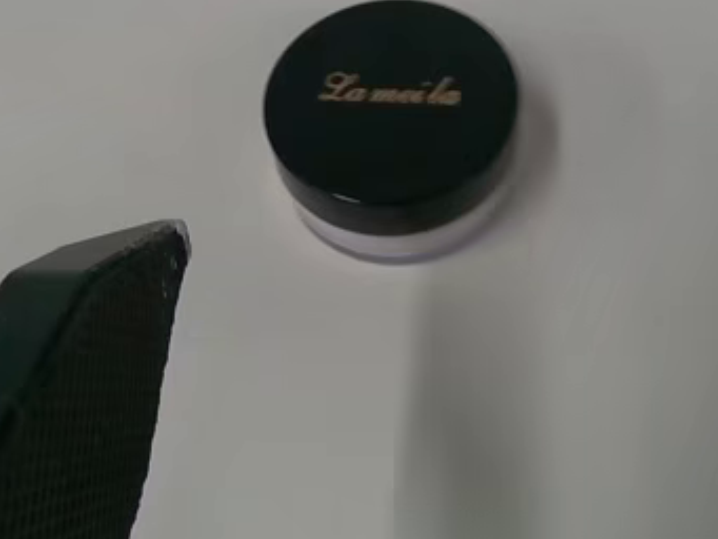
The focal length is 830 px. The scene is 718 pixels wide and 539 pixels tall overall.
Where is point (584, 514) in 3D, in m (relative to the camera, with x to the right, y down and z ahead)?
(0.042, 0.045, 0.157)

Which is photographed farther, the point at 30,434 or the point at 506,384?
the point at 506,384

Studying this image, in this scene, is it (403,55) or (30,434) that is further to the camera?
(403,55)

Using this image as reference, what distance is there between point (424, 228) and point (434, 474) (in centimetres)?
4.9

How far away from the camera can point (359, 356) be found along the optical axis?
18.1 cm

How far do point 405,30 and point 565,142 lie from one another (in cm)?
4.9

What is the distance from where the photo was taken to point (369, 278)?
0.623 feet

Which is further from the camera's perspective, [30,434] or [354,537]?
[354,537]

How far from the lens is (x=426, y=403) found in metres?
0.174

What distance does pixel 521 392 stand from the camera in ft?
0.563

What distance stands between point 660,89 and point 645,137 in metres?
0.016

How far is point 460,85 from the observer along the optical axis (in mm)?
175

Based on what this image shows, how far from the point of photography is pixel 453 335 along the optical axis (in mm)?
180

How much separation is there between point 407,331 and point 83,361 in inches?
4.59

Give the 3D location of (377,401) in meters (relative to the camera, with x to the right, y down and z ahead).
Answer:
(0.004, 0.027, 0.175)

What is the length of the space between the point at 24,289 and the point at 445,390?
0.114m

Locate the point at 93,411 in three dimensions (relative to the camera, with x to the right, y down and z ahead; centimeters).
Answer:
(-2.3, 1.2, 7.3)

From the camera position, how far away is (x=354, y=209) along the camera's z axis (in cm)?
16.6

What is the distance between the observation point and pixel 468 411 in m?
0.172

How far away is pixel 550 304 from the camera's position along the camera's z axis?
0.180m

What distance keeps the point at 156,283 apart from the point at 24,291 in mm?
21
